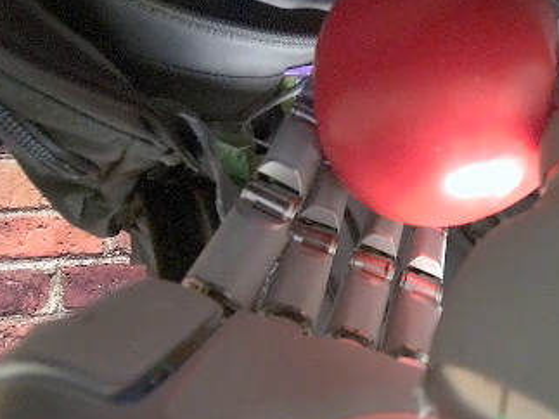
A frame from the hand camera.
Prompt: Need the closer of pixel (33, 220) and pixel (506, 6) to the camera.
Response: pixel (506, 6)

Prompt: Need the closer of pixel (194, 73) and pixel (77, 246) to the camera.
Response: pixel (194, 73)

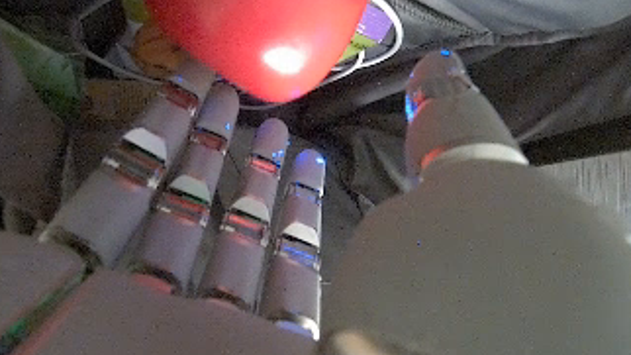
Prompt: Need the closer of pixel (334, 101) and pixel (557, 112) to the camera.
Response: pixel (557, 112)

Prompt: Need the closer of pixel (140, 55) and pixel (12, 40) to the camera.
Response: pixel (12, 40)

